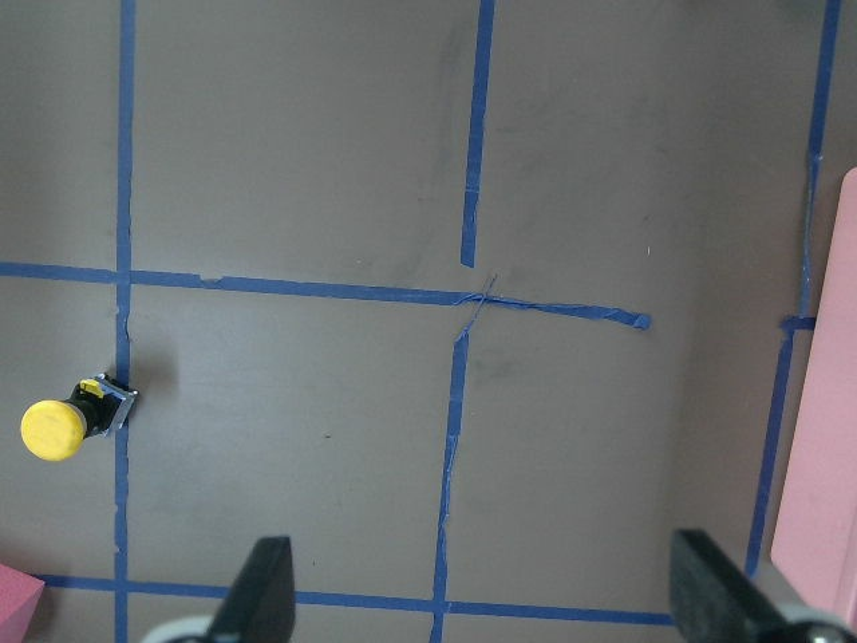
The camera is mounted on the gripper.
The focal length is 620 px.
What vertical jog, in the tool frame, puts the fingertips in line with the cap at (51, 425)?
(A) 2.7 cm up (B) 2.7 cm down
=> B
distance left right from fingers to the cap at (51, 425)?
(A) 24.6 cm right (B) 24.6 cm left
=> B
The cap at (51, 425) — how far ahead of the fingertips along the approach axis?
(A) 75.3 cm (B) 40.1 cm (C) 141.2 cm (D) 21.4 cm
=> D
